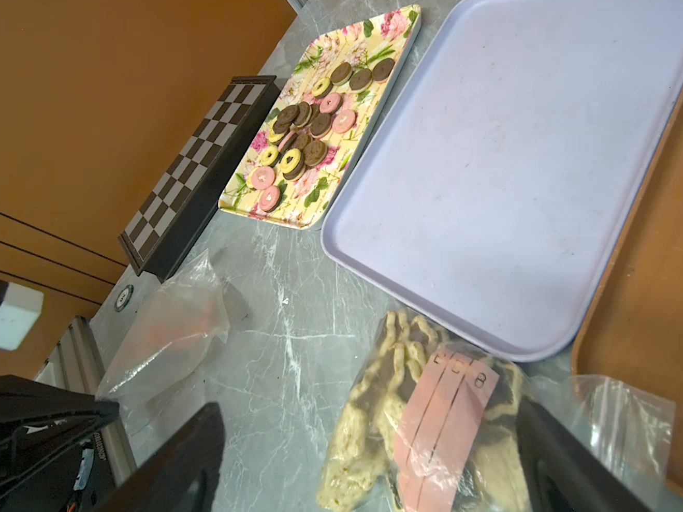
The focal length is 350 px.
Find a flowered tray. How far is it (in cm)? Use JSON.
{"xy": [379, 37], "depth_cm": 46.6}
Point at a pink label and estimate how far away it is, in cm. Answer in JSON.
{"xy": [445, 408], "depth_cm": 18.1}
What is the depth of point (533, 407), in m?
0.088
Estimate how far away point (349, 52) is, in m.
0.496
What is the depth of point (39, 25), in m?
0.508
